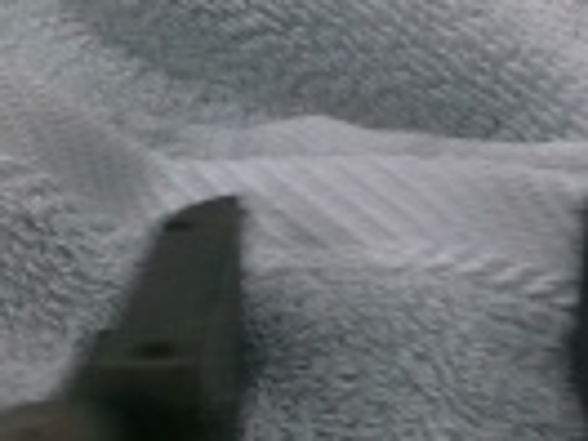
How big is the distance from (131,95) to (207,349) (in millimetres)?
70

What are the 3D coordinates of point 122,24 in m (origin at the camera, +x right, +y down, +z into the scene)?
(-0.025, -0.029, 0.144)

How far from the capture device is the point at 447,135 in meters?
0.12

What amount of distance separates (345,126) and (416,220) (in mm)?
25

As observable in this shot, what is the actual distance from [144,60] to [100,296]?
4.4 cm

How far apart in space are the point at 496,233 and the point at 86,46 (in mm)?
72

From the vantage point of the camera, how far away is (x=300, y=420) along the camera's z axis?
9.7 centimetres

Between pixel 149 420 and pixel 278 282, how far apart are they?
3.7 centimetres

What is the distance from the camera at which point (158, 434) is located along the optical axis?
0.07 m

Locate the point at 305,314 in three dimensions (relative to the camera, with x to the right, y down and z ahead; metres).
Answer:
(0.001, 0.010, 0.104)

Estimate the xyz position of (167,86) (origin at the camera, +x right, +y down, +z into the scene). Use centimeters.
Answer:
(-1.8, -1.9, 14.0)

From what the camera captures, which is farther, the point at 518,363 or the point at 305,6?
the point at 305,6

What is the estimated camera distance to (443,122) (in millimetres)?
124

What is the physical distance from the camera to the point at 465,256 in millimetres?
103

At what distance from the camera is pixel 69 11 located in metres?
0.15

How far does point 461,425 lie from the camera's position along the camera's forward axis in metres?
0.09

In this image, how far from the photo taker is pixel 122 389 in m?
0.07

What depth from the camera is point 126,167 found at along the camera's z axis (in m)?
0.13
